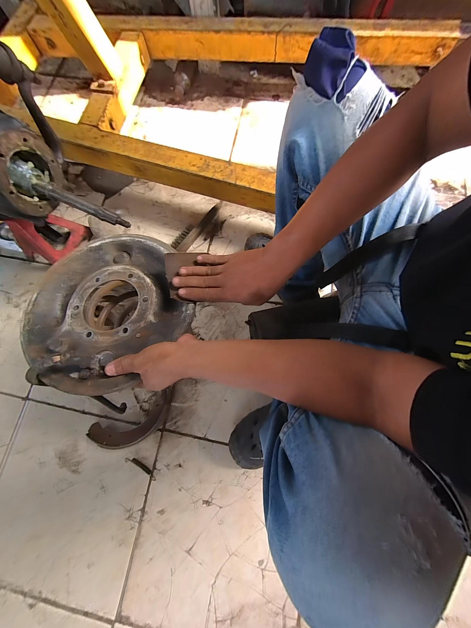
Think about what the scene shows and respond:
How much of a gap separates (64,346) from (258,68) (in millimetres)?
1212

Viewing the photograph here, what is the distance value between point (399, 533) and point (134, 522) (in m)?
0.639

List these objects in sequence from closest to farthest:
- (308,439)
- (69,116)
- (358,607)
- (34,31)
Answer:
(358,607) < (308,439) < (34,31) < (69,116)

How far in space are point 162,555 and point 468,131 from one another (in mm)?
905

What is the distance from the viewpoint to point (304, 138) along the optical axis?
1.099 feet

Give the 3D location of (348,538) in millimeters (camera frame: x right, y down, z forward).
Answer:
(75, 149, 146)

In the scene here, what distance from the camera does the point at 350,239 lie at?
0.349 m

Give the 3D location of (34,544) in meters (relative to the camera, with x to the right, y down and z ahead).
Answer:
(-0.481, 0.552, 0.527)

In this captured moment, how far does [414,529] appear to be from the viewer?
5.99 inches

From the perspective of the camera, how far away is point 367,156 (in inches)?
9.75

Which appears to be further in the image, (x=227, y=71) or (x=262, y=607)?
(x=227, y=71)

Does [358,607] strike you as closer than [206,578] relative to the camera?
Yes

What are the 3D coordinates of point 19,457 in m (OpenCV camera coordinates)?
(-0.567, 0.375, 0.576)

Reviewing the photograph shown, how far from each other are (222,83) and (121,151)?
0.596 metres

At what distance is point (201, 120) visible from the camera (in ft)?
2.870

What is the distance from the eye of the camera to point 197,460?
576 millimetres

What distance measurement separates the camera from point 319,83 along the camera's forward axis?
296 mm

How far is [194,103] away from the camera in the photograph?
33.87 inches

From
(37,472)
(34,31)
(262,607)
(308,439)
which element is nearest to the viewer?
(308,439)

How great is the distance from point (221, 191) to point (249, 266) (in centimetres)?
40.6

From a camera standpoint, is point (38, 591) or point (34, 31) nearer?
point (38, 591)

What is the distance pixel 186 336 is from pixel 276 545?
0.227 m

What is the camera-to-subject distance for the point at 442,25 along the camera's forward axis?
0.676m
